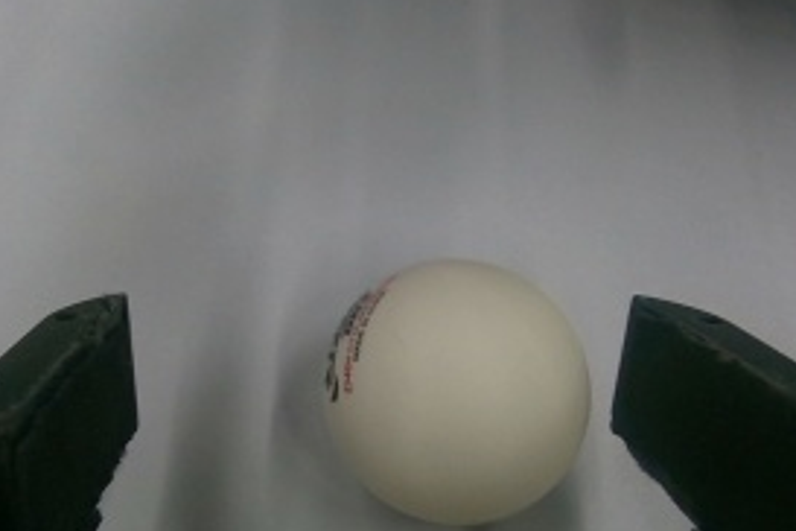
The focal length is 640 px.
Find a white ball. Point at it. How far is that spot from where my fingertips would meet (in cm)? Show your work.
Where the fingertips would meet: at (374, 334), depth ≈ 11.4 cm
White ball: at (459, 392), depth ≈ 8.2 cm
Forward = object depth − fingertip depth = 8.2 − 11.4 = -3.2 cm
Right of the fingertips ≈ 0.8 cm
Down from the fingertips ≈ 0.6 cm
Total distance = √(forward² + right² + down²) = √((-3.2)² + 0.8² + 0.6²) = 3.4 cm
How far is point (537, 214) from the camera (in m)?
0.135
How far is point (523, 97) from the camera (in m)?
0.146
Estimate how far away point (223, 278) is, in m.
0.130
